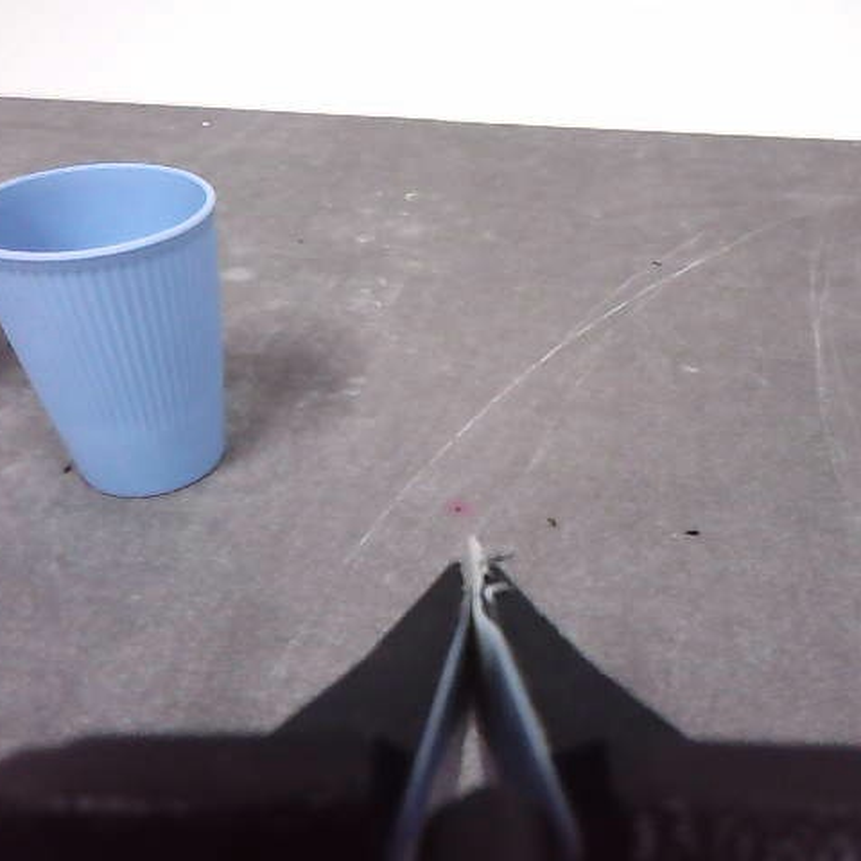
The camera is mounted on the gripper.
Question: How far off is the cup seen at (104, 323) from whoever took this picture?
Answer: It's 0.262 meters away.

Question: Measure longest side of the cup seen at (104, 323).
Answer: 0.120 meters, roughly.

